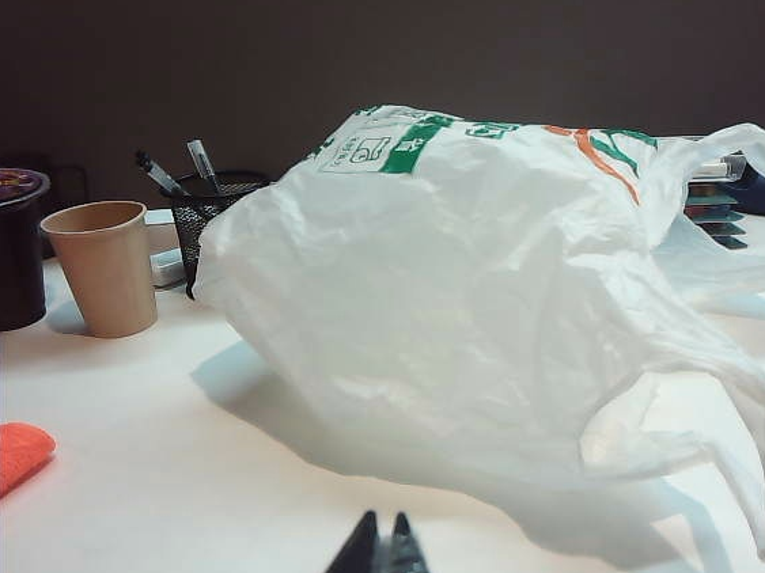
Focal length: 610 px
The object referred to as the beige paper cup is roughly 0.11m long.
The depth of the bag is 0.30m.
